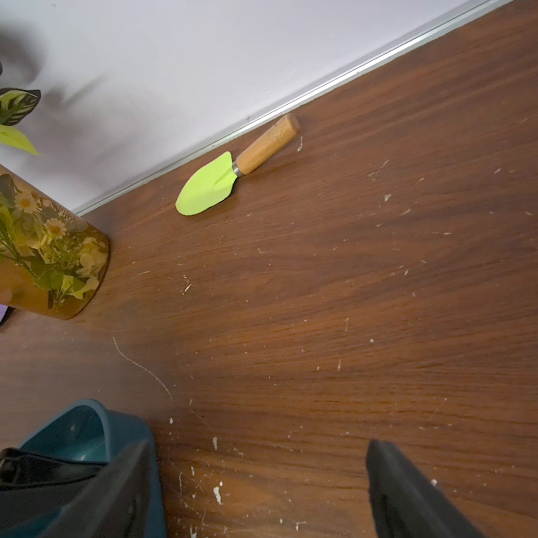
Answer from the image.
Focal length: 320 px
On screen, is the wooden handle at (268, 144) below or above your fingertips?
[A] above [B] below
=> A
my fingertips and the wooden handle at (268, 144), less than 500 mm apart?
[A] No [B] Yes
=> B
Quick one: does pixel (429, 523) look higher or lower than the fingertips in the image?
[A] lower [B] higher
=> A
